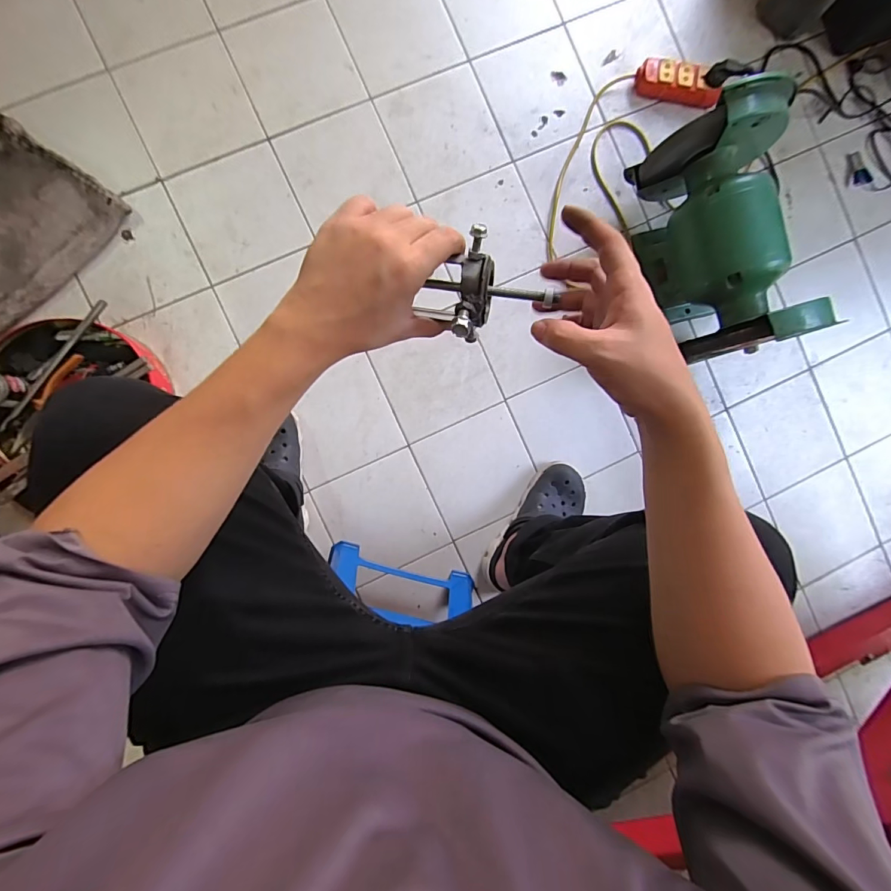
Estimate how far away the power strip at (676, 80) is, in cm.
80.5
